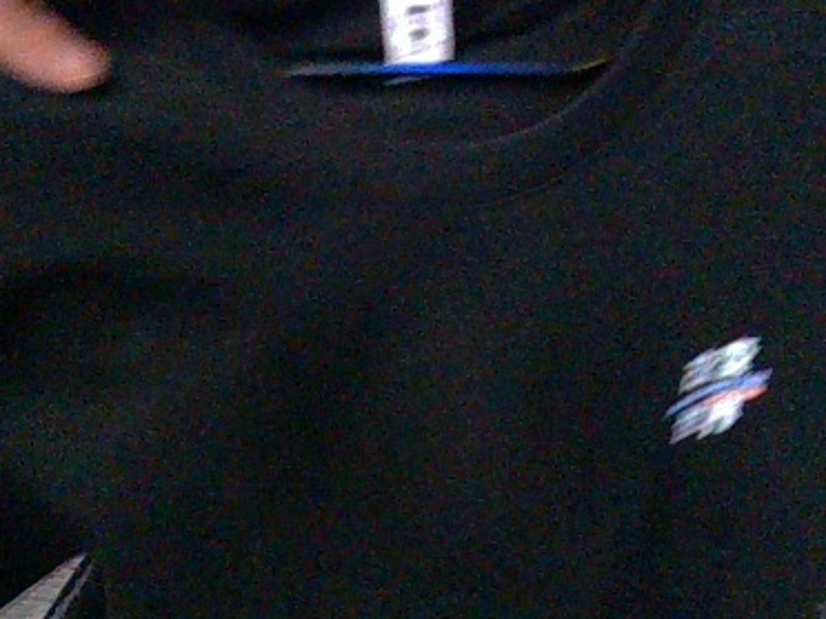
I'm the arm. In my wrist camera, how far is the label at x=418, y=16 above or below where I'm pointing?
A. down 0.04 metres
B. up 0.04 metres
B

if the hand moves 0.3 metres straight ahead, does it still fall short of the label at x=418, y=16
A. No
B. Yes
A

